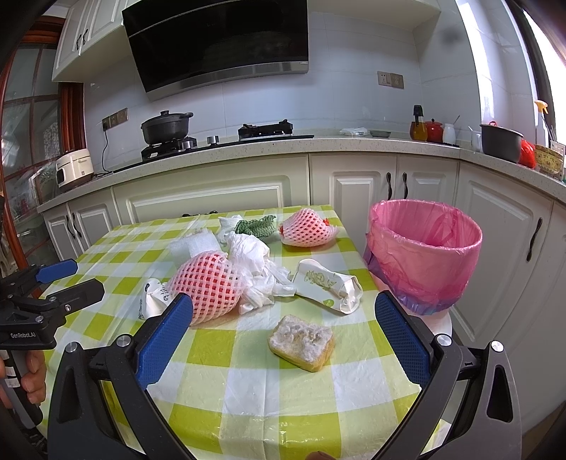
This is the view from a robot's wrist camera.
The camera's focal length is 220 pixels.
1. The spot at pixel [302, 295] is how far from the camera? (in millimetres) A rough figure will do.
300 millimetres
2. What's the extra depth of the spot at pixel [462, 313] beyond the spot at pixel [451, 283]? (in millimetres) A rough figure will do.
351 millimetres
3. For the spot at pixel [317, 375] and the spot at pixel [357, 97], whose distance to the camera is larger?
the spot at pixel [357, 97]
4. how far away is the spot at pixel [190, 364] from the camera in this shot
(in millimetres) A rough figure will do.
207 millimetres
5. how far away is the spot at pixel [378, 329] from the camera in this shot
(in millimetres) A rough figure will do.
236 millimetres
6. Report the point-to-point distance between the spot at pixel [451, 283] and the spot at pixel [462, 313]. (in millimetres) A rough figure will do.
628 millimetres
